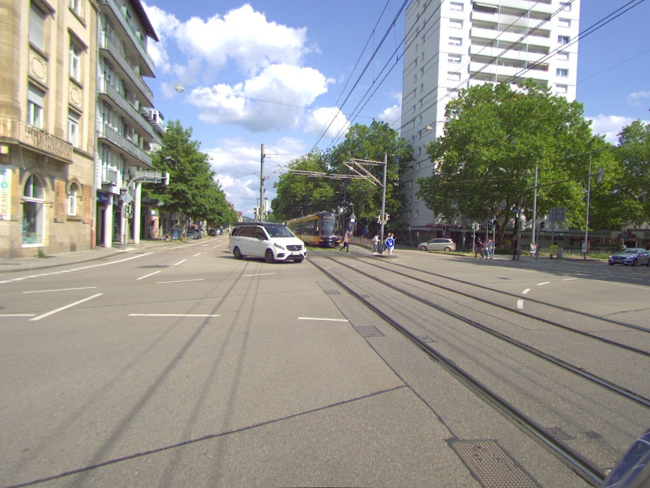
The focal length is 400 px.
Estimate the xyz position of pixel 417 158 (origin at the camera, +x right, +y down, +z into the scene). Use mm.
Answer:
(16539, -14684, 72134)

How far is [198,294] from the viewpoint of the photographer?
9.38 metres

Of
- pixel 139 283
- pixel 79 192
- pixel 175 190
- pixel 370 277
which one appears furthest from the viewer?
pixel 175 190

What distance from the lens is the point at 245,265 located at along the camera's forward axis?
18.0 meters

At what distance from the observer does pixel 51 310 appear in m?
7.41

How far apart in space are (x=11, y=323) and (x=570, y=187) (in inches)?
1891

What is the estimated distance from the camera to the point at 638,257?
31.1m

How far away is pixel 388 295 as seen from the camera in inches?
382

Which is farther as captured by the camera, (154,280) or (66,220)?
(66,220)

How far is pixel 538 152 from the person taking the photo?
45.1m

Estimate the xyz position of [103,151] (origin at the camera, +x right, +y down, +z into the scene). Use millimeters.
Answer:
(-15124, -6118, 27577)

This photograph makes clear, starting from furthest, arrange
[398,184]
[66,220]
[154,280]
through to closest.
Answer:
[398,184] > [66,220] > [154,280]

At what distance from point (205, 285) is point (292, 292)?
264 cm

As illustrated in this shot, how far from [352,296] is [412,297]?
145 cm

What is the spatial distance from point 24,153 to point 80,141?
6122mm

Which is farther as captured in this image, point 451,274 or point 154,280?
point 451,274

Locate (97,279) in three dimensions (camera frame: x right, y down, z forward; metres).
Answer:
(-6.93, 1.03, 12.32)

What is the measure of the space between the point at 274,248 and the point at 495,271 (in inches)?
399

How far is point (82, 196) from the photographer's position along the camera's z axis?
78.0 feet

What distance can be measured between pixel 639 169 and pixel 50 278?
2915 inches

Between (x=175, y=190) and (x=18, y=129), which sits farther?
(x=175, y=190)

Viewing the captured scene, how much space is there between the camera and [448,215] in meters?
57.7

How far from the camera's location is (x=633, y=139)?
5871 centimetres
